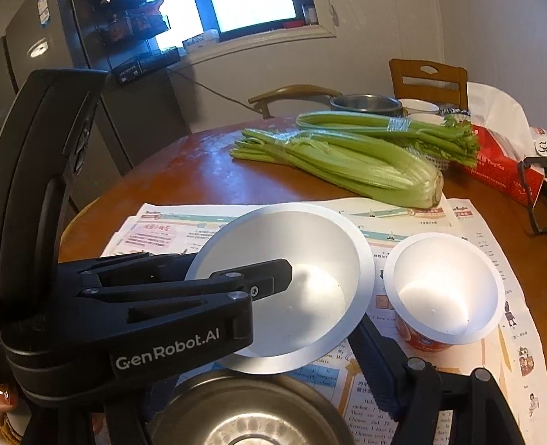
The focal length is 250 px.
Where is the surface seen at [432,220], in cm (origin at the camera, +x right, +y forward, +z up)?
(20.3, 27.6, 0.7)

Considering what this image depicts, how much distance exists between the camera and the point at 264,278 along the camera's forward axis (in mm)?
125

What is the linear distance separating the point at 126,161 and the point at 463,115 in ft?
3.843

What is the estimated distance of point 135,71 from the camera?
76.8 cm

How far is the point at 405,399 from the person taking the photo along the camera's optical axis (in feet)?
0.184

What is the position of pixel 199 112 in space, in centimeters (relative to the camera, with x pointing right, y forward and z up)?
(-43.6, 135.3, 66.0)

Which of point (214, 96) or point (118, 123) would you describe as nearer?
point (118, 123)

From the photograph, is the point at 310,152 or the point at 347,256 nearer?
the point at 347,256

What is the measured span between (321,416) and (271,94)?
1.364 metres

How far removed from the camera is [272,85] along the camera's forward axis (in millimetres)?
1224

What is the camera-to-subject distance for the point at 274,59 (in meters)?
1.125

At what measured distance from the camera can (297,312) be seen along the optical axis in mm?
152

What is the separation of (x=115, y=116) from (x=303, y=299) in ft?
3.504

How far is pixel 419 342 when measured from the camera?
0.499 feet

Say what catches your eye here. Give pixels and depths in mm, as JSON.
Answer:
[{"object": "steel bowl", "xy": [254, 440], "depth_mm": 135}]

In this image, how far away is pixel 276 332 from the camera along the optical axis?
0.142 m

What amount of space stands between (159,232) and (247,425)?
11.91 inches

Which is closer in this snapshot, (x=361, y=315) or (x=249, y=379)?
(x=361, y=315)
